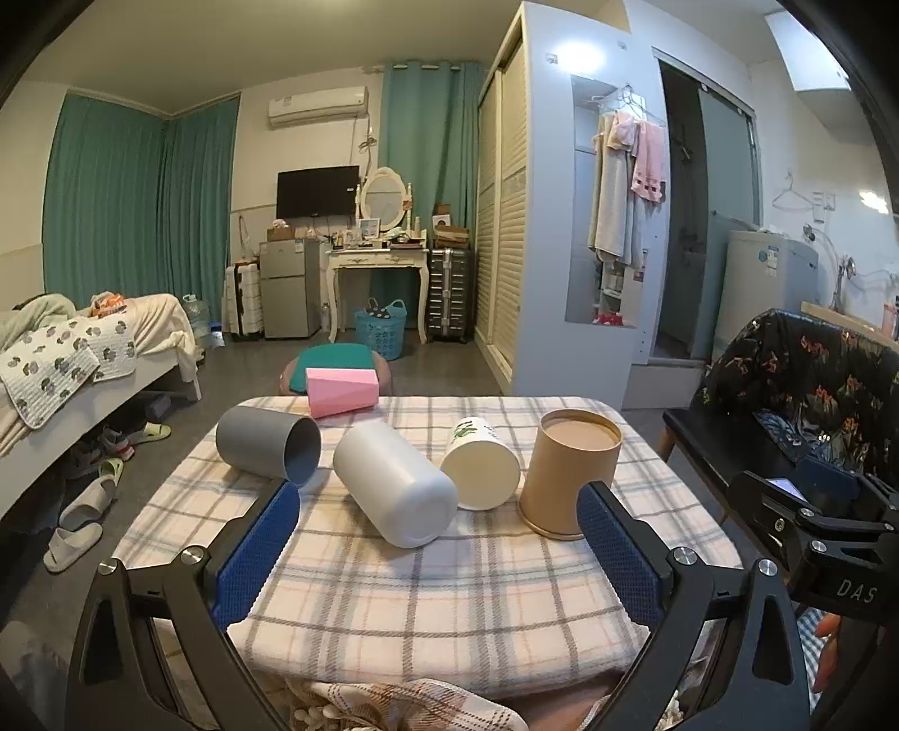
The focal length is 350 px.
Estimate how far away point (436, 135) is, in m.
2.345
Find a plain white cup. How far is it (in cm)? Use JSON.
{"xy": [485, 470], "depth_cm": 29.2}
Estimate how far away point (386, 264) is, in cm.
238.5
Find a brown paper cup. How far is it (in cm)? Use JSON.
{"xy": [579, 445], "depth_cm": 25.6}
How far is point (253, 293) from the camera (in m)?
2.463
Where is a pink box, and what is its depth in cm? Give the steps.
Location: (335, 389)
Endpoints: (342, 368), (342, 412)
Apparent size = 412 - 368 = 44 px
Real size ≈ 5.9 cm
Depth = focal length * real size / apparent size = 350 * 5.9 / 44 = 46.9 cm
